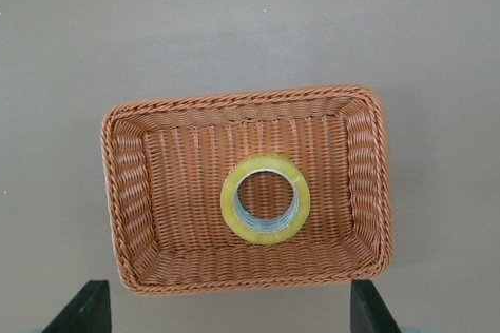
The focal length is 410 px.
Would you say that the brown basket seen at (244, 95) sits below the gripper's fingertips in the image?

no

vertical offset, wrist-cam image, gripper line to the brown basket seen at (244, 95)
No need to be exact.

up: 8 centimetres

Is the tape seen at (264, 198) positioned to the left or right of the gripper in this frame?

right

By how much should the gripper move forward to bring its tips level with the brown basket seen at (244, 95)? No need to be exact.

34 centimetres

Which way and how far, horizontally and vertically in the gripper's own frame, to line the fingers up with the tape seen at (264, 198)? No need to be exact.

right: 2 centimetres, then down: 6 centimetres

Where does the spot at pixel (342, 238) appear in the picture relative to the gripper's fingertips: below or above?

above

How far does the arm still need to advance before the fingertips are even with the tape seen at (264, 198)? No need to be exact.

39 centimetres

